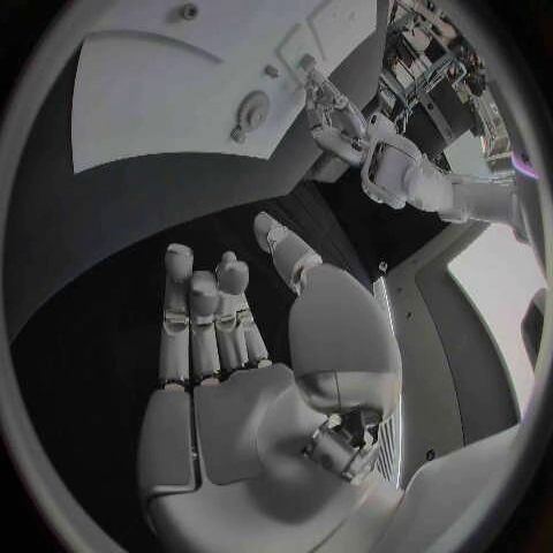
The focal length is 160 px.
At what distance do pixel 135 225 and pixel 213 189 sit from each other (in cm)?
17.6

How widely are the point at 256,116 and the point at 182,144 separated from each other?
116 mm

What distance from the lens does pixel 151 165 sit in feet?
0.48

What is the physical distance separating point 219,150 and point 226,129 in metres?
0.04

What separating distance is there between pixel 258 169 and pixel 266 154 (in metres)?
0.05

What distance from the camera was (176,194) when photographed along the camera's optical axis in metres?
0.23

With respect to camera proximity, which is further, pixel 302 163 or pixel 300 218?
pixel 300 218

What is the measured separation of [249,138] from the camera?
255 millimetres

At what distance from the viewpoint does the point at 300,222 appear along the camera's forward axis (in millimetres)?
2099

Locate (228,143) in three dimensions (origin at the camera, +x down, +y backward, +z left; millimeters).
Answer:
(-184, -227, 75)

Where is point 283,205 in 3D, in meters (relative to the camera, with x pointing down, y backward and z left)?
(-0.691, -1.843, -0.151)

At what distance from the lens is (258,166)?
37.9 cm

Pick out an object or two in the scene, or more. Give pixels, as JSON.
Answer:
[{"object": "board", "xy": [150, 93]}]

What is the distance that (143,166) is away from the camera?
0.452 feet

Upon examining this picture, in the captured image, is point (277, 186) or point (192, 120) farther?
point (277, 186)

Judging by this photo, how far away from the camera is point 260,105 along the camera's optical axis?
18.3 cm

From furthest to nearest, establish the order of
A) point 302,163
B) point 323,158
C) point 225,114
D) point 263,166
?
point 323,158, point 302,163, point 263,166, point 225,114

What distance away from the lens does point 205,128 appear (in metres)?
0.17
